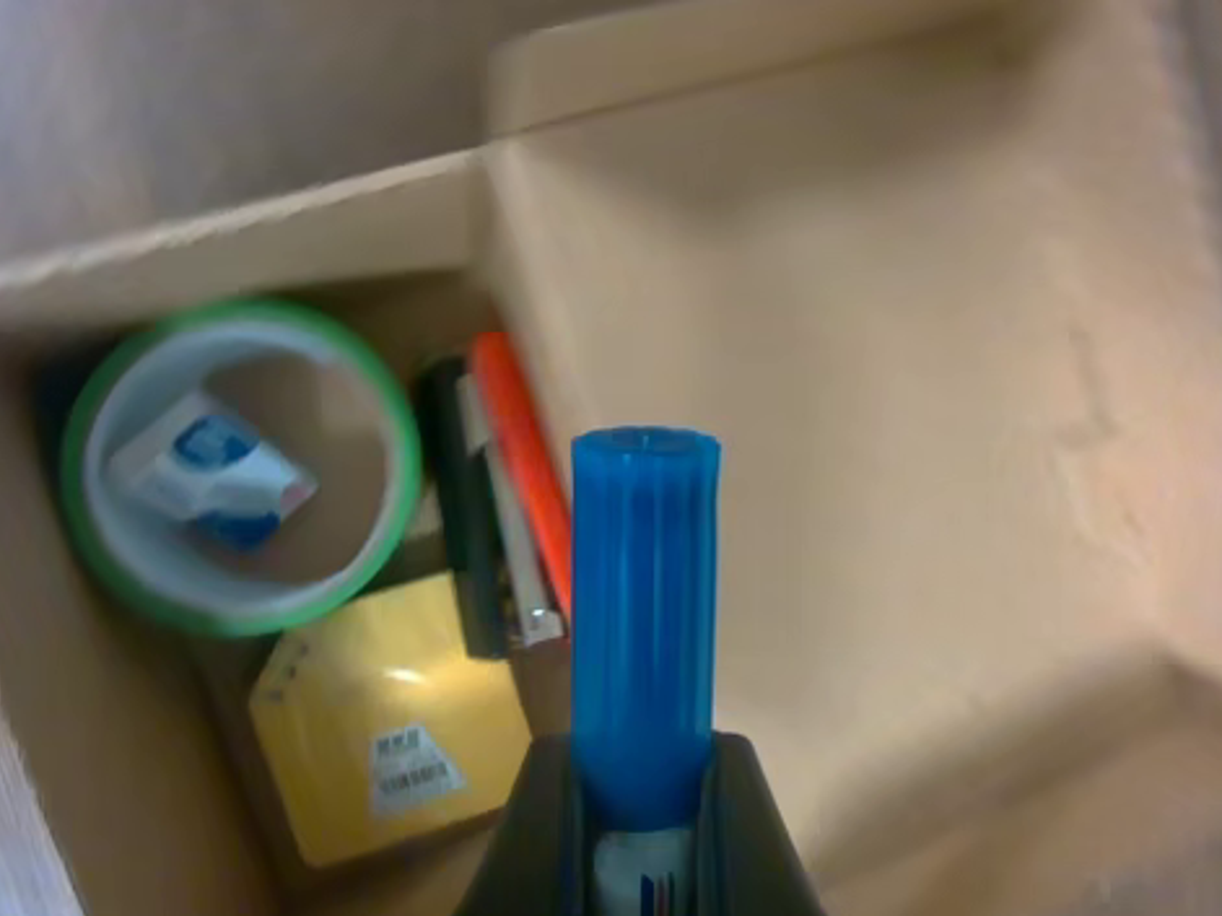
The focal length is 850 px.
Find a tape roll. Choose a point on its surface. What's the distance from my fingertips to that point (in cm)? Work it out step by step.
Where the fingertips would meet: at (644, 774), depth ≈ 9.5 cm
Tape roll: at (201, 598), depth ≈ 22.9 cm
Ahead = object depth − fingertip depth = 22.9 − 9.5 = 13.4 cm
Right of the fingertips ≈ -12.2 cm
Down from the fingertips ≈ 0.2 cm
Straight-line distance = √(ahead² + right² + down²) = √(13.4² + (-12.2)² + 0.2²) = 18.1 cm
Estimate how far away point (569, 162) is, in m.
0.191
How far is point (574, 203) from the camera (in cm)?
19.1
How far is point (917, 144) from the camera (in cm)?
20.7
